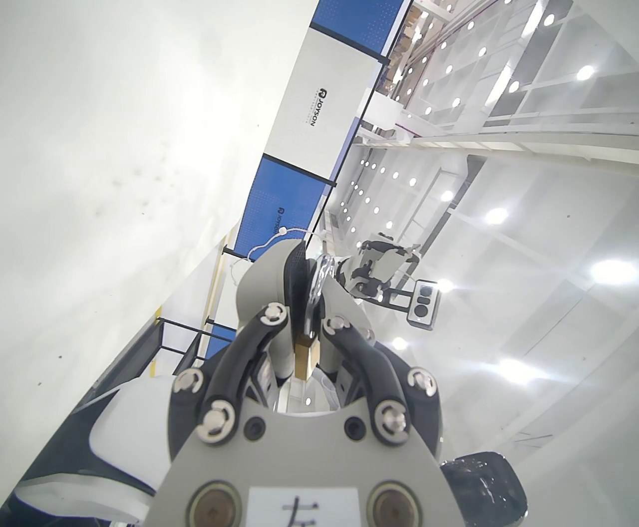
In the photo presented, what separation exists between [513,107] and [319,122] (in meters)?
7.529

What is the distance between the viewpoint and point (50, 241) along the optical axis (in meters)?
0.126

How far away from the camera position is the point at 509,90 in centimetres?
667.7

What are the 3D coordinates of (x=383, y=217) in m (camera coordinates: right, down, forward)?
(3.327, -2.119, 10.821)

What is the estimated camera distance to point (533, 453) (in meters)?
4.594

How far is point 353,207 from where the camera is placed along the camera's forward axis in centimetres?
1194.8

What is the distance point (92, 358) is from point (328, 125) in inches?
122.24

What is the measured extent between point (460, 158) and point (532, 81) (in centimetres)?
279.7

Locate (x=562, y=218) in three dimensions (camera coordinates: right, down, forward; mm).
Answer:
(5871, -1073, 5151)

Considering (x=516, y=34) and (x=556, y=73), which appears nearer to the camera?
(x=556, y=73)

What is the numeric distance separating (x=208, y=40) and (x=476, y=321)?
8.062 m

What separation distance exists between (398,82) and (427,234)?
7552 millimetres

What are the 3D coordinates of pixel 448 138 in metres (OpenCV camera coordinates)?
(4.700, -4.287, 7.927)

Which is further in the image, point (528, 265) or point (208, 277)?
point (528, 265)

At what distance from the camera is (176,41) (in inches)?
6.11

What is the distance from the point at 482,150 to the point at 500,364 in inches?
254.14

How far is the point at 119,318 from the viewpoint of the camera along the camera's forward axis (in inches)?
9.75

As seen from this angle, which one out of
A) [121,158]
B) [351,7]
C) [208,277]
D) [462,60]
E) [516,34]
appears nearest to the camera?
[121,158]

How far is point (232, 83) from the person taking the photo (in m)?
0.273

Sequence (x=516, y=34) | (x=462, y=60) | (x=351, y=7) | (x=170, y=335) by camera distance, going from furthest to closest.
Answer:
(x=462, y=60) → (x=516, y=34) → (x=170, y=335) → (x=351, y=7)

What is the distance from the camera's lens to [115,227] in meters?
0.177

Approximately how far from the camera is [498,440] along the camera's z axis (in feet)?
17.301

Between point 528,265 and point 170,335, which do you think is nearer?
point 170,335
